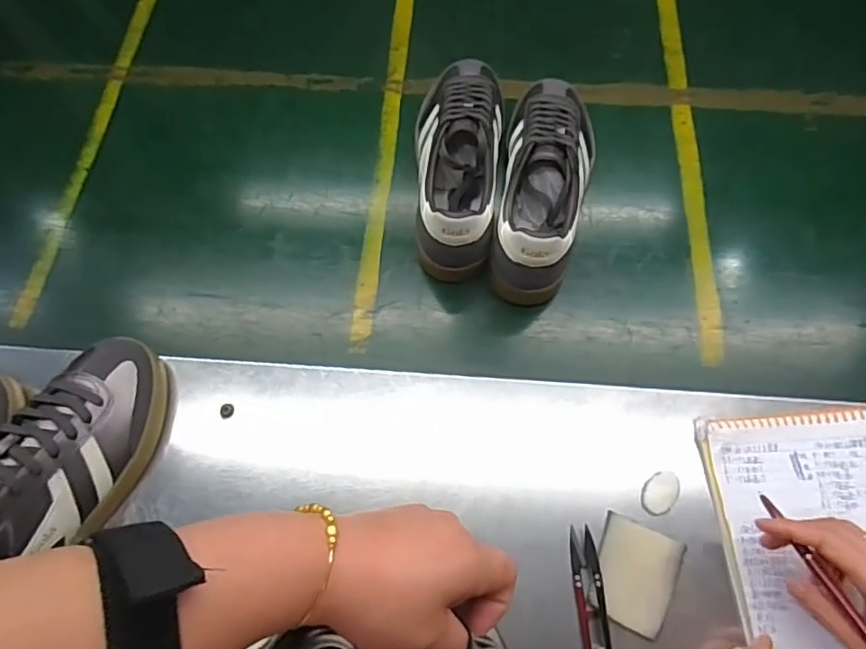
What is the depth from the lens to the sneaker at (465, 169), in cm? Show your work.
Opposite edges: (465, 59), (447, 281)
True size across the view ≈ 23.5 cm
Size in the image = √((465 - 447)² + (281 - 59)²) = 223 px
Focal length ≈ 570 px
Distance from the camera = focal length × true size / size in the image = 570 × 23.5 / 223 = 60.1 cm
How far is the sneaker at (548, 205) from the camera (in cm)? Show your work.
Opposite edges: (559, 79), (526, 305)
True size across the view ≈ 23.6 cm
Size in the image = √((559 - 526)² + (305 - 79)²) = 228 px
Distance from the camera = focal length × true size / size in the image = 570 × 23.6 / 228 = 59.0 cm
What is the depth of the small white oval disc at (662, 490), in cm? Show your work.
Opposite edges: (660, 471), (660, 515)
True size across the view ≈ 3.7 cm
Size in the image = 515 - 471 = 44 px
Distance from the camera = focal length × true size / size in the image = 570 × 3.7 / 44 = 47.9 cm
